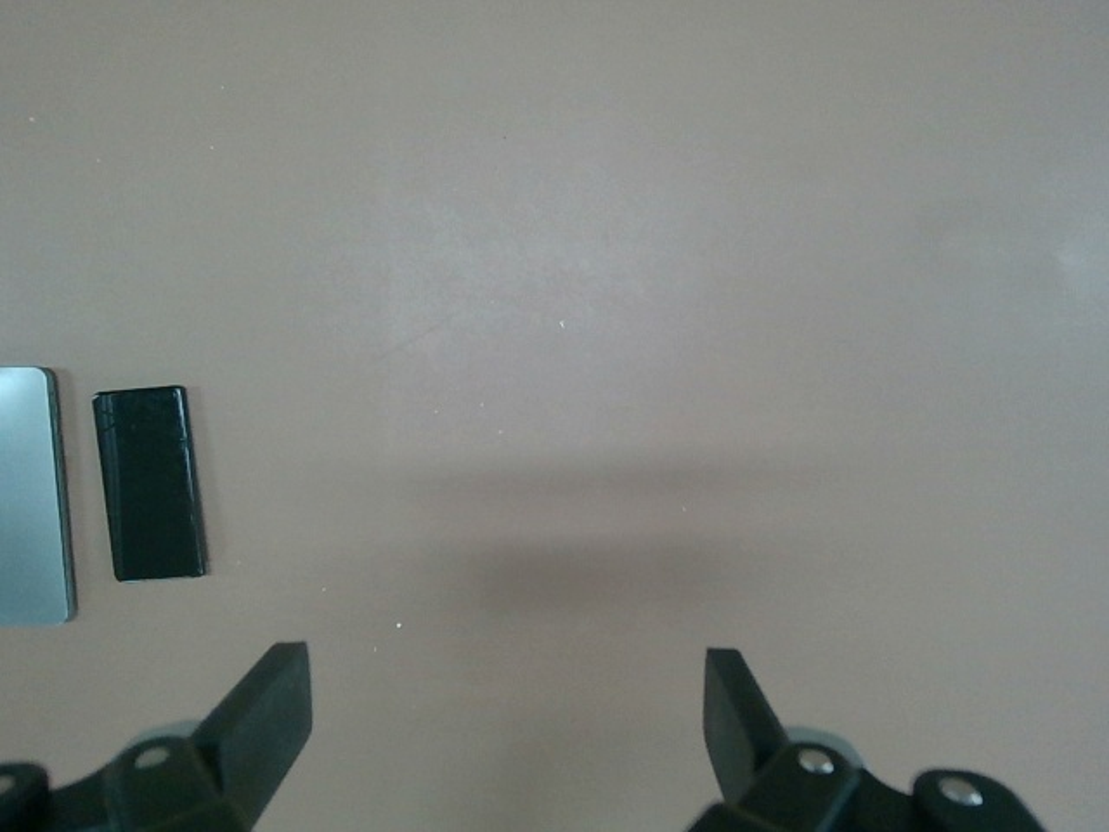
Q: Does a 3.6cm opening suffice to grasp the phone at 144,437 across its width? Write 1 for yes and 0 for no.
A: 0
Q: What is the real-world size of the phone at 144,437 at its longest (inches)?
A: 6.1
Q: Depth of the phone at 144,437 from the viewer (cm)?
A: 53.6
